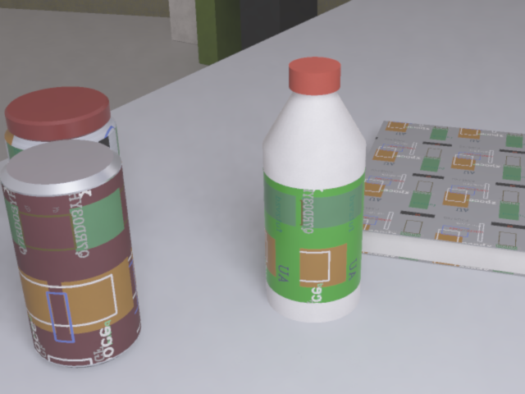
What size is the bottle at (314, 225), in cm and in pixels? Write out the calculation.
Actual size ~ 16.6 cm
Edge pixels: (314, 57), (314, 322)
Size in pixels = 322 - 57 = 265 px
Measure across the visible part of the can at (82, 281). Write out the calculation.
Actual size ~ 13.2 cm
Edge pixels: (55, 141), (99, 363)
Size in pixels = sqrt((99 - 55)**2 + (363 - 141)**2) = 226 px
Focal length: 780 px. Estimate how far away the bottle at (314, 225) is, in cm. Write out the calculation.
Depth = focal length * actual size / size in pixels = 780 * 16.6 / 265 = 48.9 cm
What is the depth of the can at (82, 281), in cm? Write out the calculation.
Depth = focal length * actual size / size in pixels = 780 * 13.2 / 226 = 45.6 cm
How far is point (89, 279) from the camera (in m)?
0.434
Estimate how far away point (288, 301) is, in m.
0.496
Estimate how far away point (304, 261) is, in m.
0.477
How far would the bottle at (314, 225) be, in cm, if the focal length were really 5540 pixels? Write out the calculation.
Depth = focal length * actual size / size in pixels = 5540 * 16.6 / 265 = 347.0 cm
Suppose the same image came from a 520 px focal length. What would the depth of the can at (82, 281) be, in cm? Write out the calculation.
Depth = focal length * actual size / size in pixels = 520 * 13.2 / 226 = 30.4 cm
